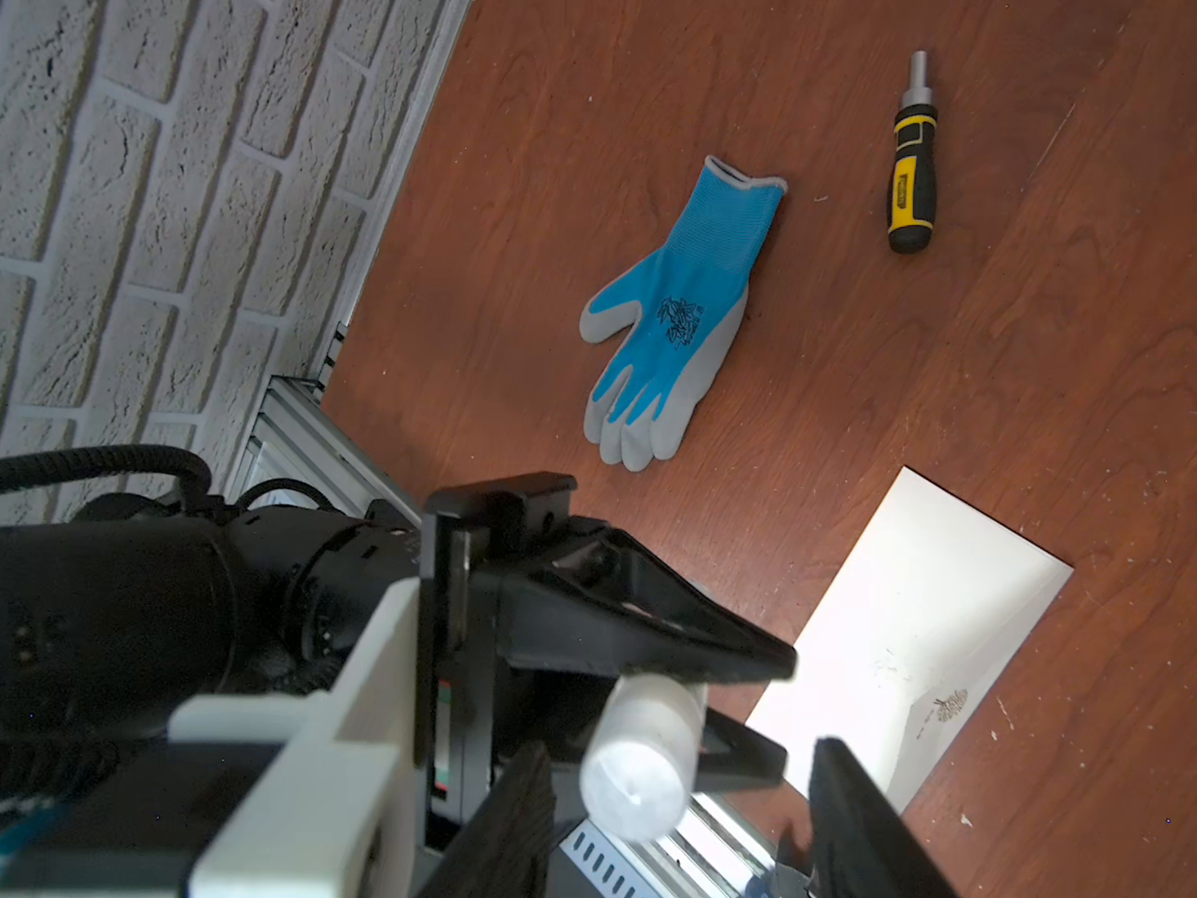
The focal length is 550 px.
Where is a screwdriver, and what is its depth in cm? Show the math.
Location: (914, 177)
Edge pixels: (910, 254), (922, 50)
Span in pixels = √((922 - 910)² + (254 - 50)²) = 204 px
Actual span ≈ 12.4 cm
Distance = focal length × actual span / span in pixels = 550 × 12.4 / 204 = 33.4 cm
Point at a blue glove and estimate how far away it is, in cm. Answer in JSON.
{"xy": [676, 313], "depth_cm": 42.1}
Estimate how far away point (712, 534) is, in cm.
42.0
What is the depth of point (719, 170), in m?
0.407
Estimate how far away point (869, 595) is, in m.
0.372
